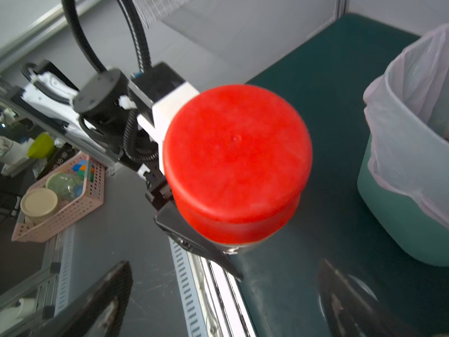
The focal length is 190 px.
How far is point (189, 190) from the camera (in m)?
0.07
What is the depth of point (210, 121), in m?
0.08
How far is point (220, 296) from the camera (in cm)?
39.2
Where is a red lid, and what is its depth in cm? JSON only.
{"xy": [238, 149], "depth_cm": 7.6}
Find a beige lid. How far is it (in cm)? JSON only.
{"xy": [40, 199], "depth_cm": 56.8}
